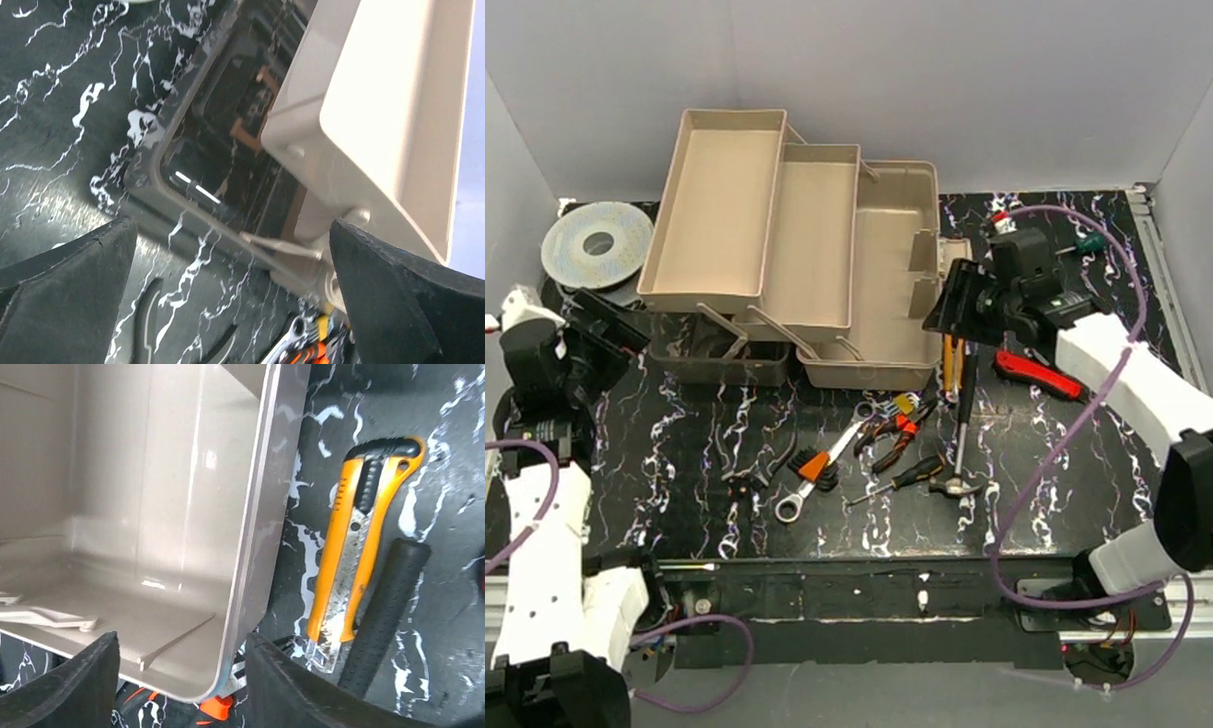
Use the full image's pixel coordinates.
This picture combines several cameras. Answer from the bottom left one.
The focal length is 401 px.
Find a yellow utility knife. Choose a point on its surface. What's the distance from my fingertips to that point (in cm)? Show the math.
Where the fingertips would meet: pixel (164, 636), depth ≈ 14.9 cm
Yellow utility knife: pixel (356, 539), depth ≈ 23.6 cm
Ahead = object depth − fingertip depth = 23.6 − 14.9 = 8.7 cm
Right of the fingertips ≈ 10.9 cm
Down from the fingertips ≈ -4.7 cm
Distance = √(ahead² + right² + down²) = √(8.7² + 10.9² + (-4.7)²) = 14.7 cm
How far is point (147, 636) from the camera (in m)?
0.245
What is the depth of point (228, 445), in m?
0.271
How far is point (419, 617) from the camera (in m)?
0.238
